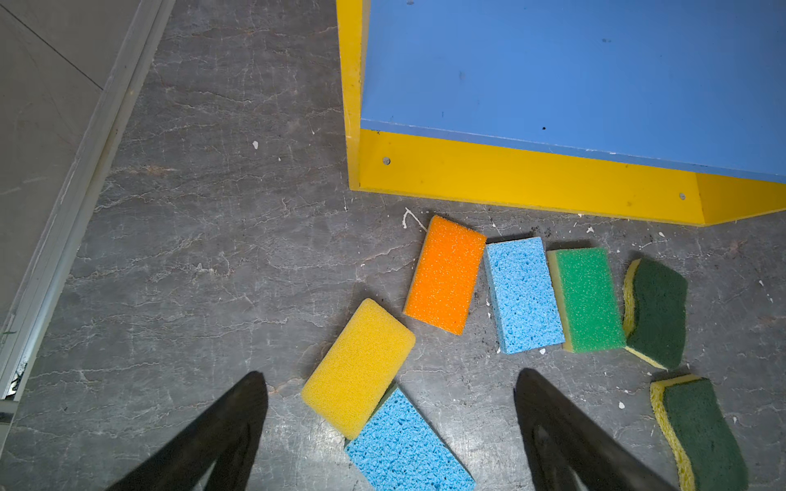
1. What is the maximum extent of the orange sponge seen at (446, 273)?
0.113 m.
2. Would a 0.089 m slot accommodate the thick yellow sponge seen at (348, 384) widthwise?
Yes.
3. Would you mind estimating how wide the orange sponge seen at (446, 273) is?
0.070 m.
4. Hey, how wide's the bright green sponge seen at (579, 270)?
0.074 m.
